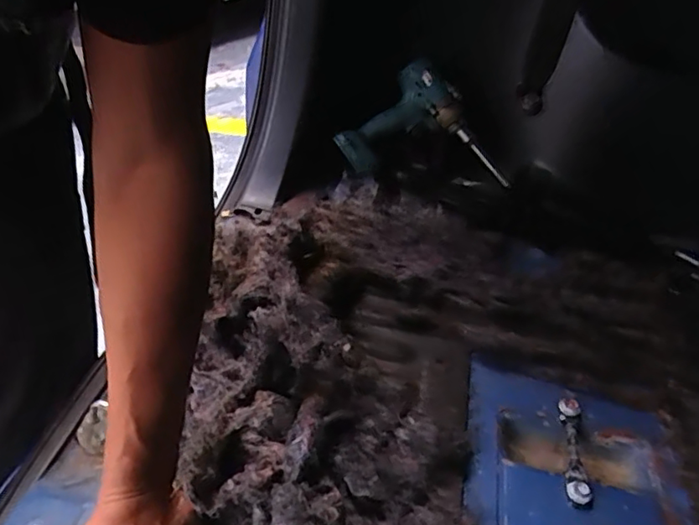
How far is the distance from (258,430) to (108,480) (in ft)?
0.421

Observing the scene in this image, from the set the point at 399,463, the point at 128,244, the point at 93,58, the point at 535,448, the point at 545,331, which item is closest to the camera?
the point at 93,58

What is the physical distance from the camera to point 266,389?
0.543 meters

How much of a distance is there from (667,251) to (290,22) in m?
0.654

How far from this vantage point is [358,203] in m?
0.890

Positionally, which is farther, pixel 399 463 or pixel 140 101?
pixel 399 463

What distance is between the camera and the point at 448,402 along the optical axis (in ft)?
1.995

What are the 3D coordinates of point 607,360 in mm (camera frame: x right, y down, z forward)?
(296, 112, 663)

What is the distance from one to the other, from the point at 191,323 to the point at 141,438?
9.4 cm

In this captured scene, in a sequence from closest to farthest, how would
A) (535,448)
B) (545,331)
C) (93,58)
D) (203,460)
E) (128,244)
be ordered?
(93,58), (128,244), (203,460), (535,448), (545,331)

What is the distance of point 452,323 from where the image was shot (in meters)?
0.692

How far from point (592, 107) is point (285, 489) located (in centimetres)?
76.5

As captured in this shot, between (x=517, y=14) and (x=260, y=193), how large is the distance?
43.4cm

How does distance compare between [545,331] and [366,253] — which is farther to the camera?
[366,253]

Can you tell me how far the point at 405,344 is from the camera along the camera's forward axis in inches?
26.33

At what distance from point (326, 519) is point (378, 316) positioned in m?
0.301

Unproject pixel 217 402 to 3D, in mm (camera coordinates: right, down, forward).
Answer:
(-116, 123, 505)

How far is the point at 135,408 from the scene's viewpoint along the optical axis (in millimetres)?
423

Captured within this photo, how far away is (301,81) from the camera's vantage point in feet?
2.735

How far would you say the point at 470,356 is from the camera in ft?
2.162

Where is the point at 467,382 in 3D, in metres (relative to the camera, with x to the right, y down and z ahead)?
(0.129, 0.131, 0.631)

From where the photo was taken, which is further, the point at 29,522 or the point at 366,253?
the point at 366,253

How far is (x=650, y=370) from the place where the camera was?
0.654m
